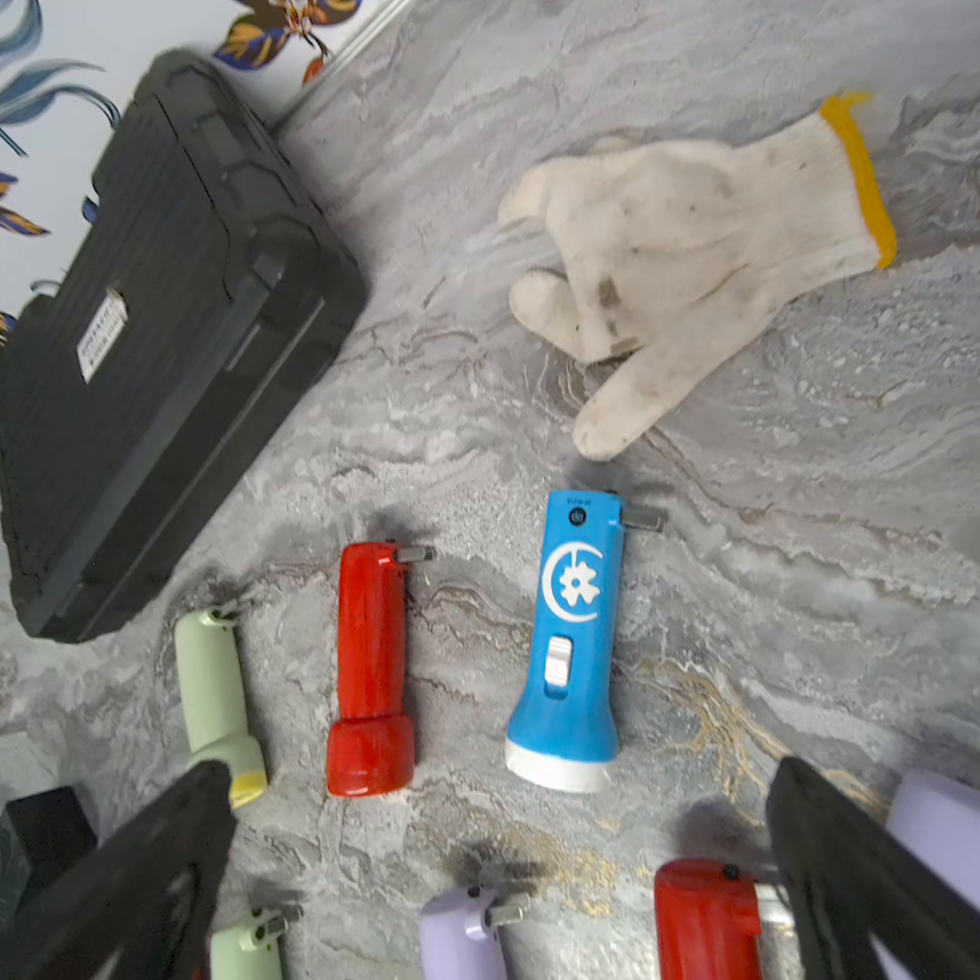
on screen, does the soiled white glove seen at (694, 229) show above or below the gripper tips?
Above
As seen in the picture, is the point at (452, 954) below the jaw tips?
Yes
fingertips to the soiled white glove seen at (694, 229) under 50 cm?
Yes
